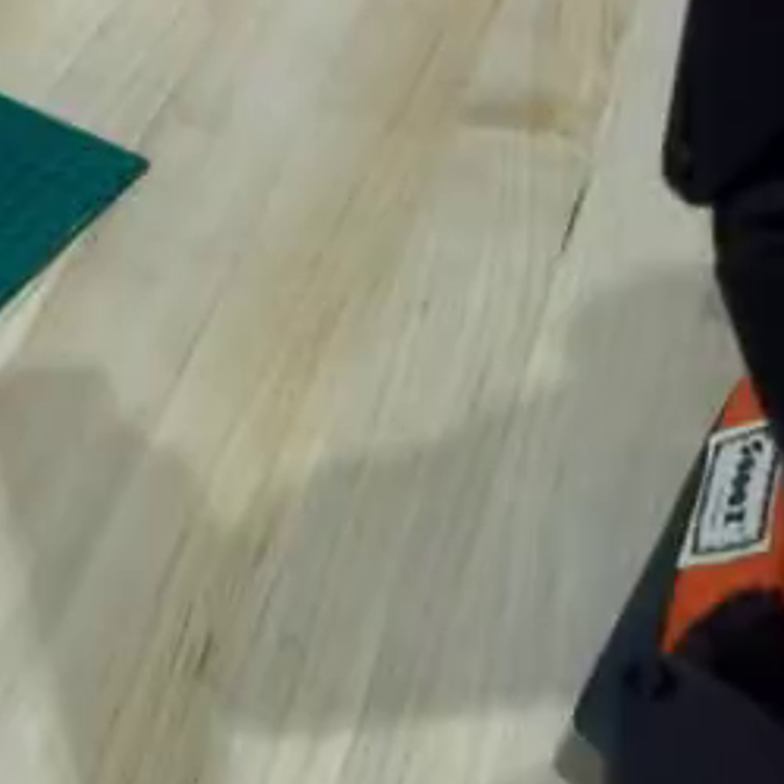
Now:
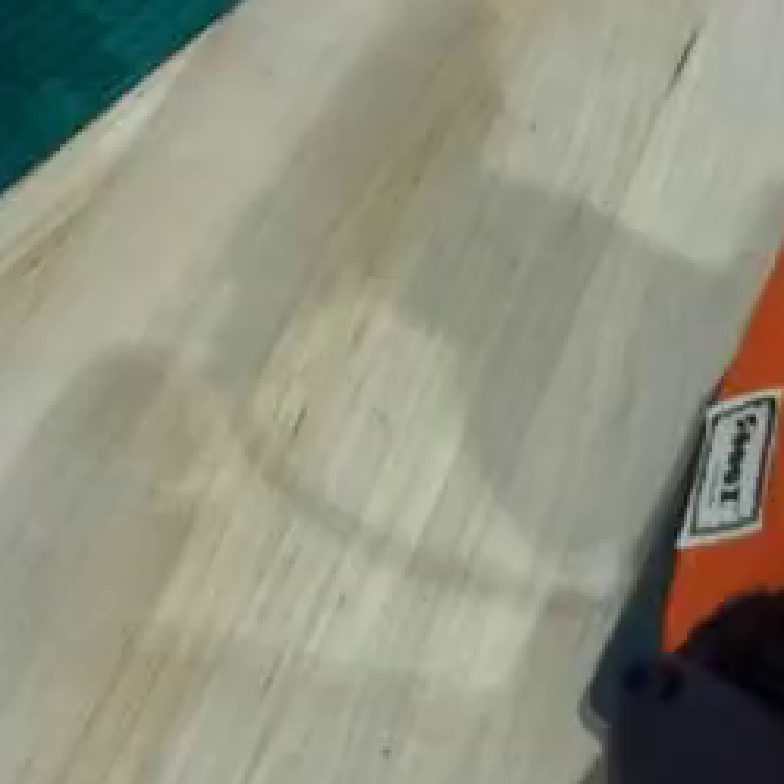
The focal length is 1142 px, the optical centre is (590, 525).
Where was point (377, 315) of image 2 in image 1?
[280, 526]
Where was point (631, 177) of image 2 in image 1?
[532, 348]
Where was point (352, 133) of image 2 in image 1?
[240, 331]
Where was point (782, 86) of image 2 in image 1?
[675, 237]
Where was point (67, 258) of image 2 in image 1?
out of view
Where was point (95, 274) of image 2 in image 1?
out of view
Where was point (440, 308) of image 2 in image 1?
[345, 511]
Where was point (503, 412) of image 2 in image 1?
[419, 618]
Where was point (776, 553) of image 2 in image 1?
out of view
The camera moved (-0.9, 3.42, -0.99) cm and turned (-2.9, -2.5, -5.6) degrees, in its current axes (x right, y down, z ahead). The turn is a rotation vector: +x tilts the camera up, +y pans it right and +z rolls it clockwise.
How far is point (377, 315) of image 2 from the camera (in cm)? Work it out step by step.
In image 1: (280, 526)
Lens distortion: small
With the camera's turn undone = (280, 526) rotated by (2.9, 2.5, 5.6) degrees = (336, 441)
Shift in y = 441 - 315 = 126 px
Pixels from centre = 441 - 525 = -84 px
Depth = (focal length · move down - pixels from centre · move ahead) / shift = (1142 · 3.42 - (-84) · (-0.99)) / 126 = (3905.64 - 83.16) / 126 = 3822.48 / 126 = 30.3 cm
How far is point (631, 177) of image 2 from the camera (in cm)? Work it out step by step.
In image 1: (532, 348)
Lens distortion: small
With the camera's turn undone = (532, 348) rotated by (2.9, 2.5, 5.6) degrees = (602, 286)
Shift in y = 286 - 177 = 109 px
Pixels from centre = 286 - 525 = -239 px
Depth = (focal length · move down - pixels from centre · move ahead) / shift = (1142 · 3.42 - (-239) · (-0.99)) / 109 = (3905.64 - 236.61) / 109 = 3669.03 / 109 = 33.7 cm
